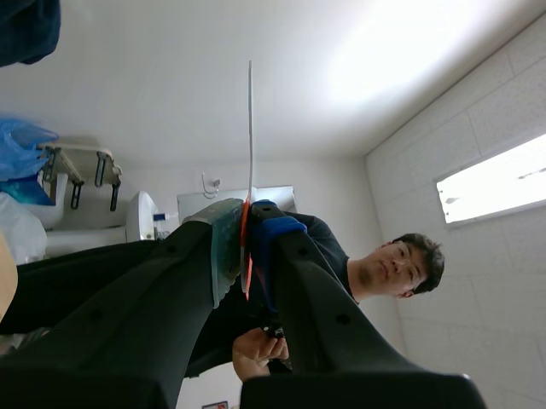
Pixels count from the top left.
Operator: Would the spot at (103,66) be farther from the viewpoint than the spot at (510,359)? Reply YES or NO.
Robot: NO
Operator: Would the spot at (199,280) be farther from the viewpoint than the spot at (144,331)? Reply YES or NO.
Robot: YES
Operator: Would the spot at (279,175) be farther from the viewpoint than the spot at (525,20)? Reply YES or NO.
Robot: YES
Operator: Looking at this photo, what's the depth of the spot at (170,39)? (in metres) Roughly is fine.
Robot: The camera is 1.2m from the spot at (170,39).
